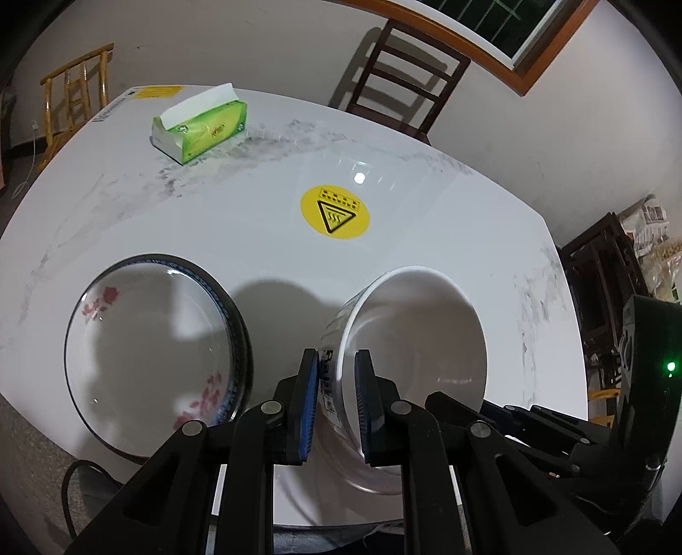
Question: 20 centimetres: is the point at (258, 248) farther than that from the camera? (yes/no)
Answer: Yes.

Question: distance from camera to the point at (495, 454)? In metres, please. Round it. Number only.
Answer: 0.05

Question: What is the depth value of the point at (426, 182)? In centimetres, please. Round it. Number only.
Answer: 46

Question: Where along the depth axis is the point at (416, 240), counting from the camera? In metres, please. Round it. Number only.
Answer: 0.37

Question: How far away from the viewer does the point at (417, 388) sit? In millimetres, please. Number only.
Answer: 176

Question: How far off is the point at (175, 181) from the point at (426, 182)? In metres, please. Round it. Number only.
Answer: 0.43

